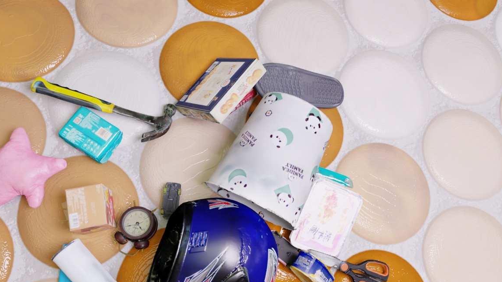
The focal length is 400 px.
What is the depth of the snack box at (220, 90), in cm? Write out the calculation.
Edge pixels: (251, 58), (196, 118)
Real size parallel to the image plane ~ 20.1 cm
Apparent size = sqrt((251 - 196)**2 + (118 - 58)**2) = 81 px
Depth = focal length * real size / apparent size = 400 * 20.1 / 81 = 99.3 cm
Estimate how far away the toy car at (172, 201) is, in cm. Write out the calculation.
Edge pixels: (172, 182), (166, 219)
Real size parallel to the image plane ~ 9.0 cm
Apparent size = sqrt((172 - 166)**2 + (219 - 182)**2) = 37 px
Depth = focal length * real size / apparent size = 400 * 9.0 / 37 = 97.3 cm
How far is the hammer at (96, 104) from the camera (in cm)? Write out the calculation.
Edge pixels: (31, 90), (172, 118)
Real size parallel to the image plane ~ 34.6 cm
Apparent size = sqrt((172 - 31)**2 + (118 - 90)**2) = 144 px
Depth = focal length * real size / apparent size = 400 * 34.6 / 144 = 96.1 cm
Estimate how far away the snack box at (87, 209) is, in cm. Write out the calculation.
Edge pixels: (88, 185), (93, 232)
Real size parallel to the image plane ~ 10.7 cm
Apparent size = sqrt((93 - 88)**2 + (232 - 185)**2) = 47 px
Depth = focal length * real size / apparent size = 400 * 10.7 / 47 = 91.1 cm
